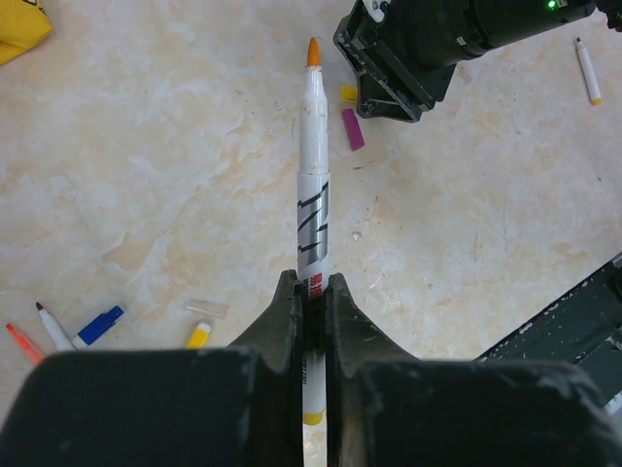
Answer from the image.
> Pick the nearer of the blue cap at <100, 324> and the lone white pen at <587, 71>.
The blue cap sits closer.
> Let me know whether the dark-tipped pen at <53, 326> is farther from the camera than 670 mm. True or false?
false
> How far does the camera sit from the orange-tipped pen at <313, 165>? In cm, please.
The depth is 10.8 cm.
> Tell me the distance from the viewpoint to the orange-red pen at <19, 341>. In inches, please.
About 11.2 in from the camera.
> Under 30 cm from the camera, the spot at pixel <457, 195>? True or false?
false
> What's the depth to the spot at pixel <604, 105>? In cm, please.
Roughly 46.6 cm from the viewpoint.
